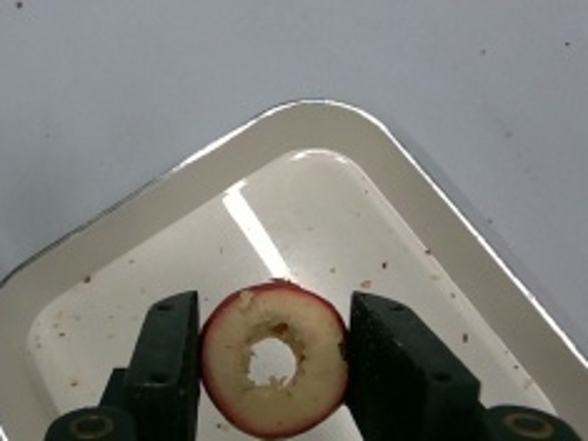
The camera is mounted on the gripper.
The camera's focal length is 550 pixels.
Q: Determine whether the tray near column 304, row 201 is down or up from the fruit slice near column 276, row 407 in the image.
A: up
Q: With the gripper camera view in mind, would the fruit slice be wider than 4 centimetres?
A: no
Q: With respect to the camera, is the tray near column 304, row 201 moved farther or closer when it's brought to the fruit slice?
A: closer
